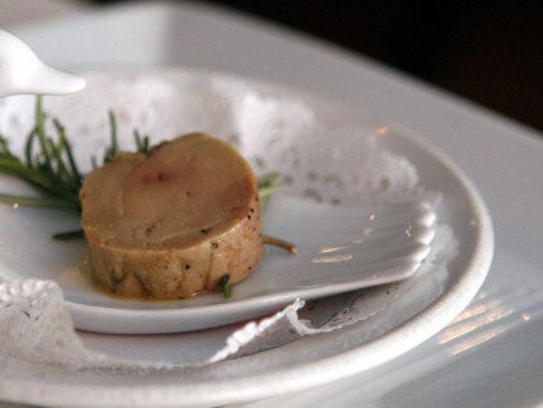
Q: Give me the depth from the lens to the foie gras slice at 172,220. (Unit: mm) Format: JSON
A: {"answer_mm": 291}
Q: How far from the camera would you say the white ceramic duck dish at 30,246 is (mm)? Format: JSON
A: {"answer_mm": 308}
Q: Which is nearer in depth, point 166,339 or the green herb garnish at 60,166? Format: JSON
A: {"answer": "point 166,339"}
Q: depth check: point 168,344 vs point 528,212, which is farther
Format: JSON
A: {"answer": "point 528,212"}
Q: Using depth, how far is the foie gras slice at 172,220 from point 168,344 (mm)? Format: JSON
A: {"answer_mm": 28}
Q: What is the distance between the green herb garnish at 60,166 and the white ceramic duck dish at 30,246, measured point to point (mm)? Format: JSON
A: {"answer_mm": 25}
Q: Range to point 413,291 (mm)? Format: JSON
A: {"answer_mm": 270}
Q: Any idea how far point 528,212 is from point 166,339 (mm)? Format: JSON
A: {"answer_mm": 113}
